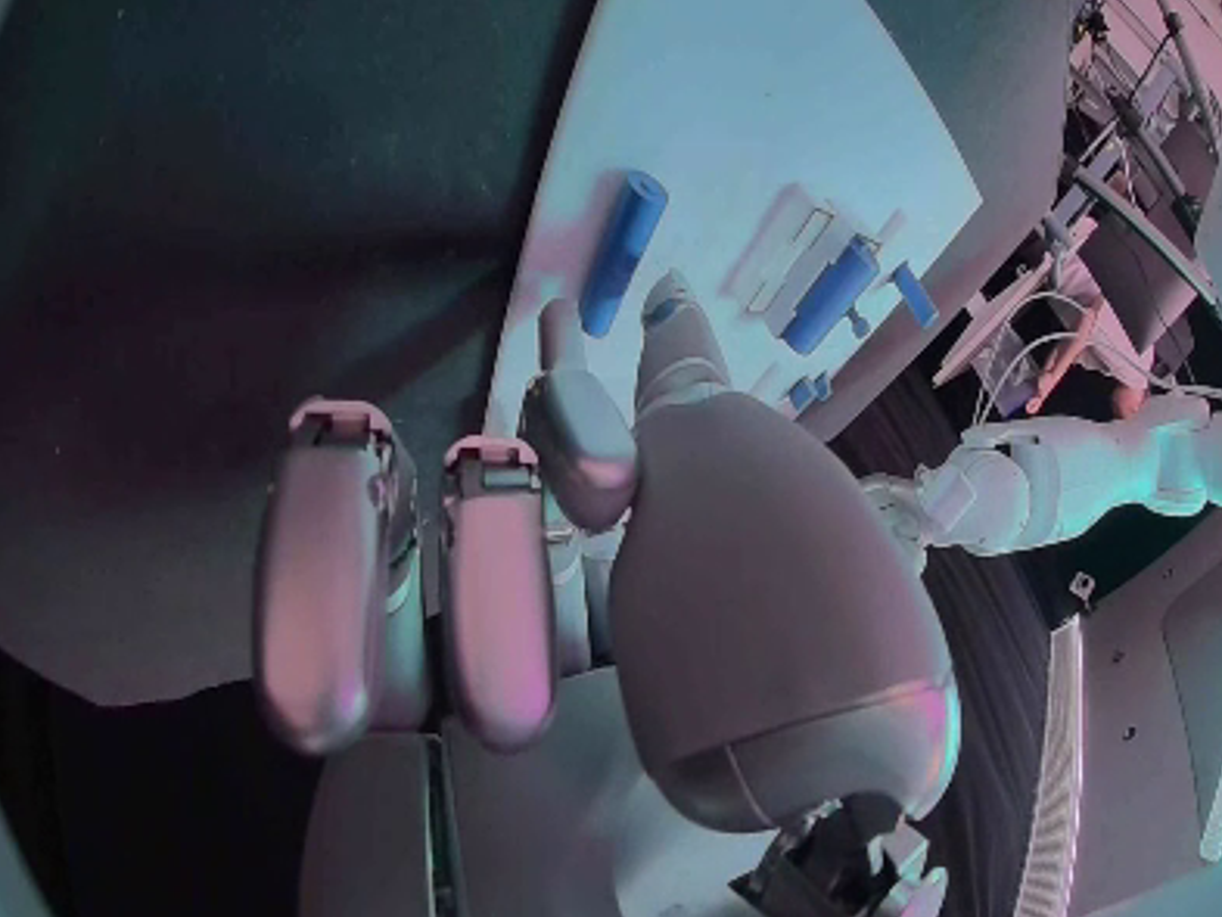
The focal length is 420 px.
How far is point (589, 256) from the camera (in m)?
0.140
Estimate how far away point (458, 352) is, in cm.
14.6
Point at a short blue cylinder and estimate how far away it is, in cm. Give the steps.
Pixel: (837, 287)
Edges: (788, 345), (873, 249)
Size in pixels = sqrt((873 - 788)^2 + (345 - 249)^2) = 128 px
Actual size: about 6.2 cm
Depth = focal length * actual size / size in pixels = 420 * 6.2 / 128 = 20.3 cm
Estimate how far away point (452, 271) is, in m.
0.120
